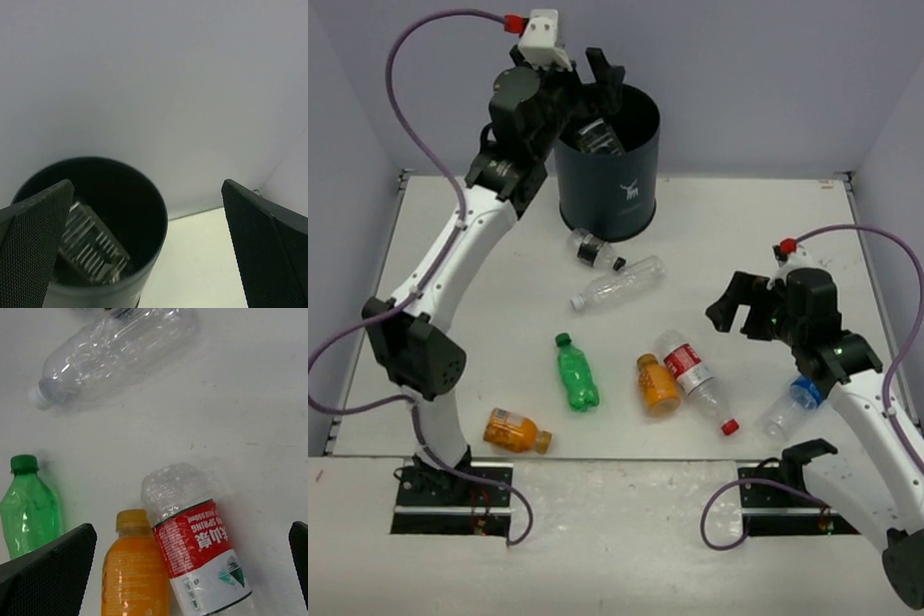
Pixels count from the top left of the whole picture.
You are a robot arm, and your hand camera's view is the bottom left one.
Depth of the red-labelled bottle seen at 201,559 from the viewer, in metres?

It's roughly 0.259 metres from the lens.

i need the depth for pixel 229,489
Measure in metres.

It's 0.312 metres away.

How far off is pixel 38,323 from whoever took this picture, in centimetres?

That's 48.2 centimetres.

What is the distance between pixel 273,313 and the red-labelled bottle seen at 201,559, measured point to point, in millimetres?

Somewhere around 234 millimetres.

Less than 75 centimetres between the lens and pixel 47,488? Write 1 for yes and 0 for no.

1

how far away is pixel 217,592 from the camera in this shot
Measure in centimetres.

25.0 centimetres or so.

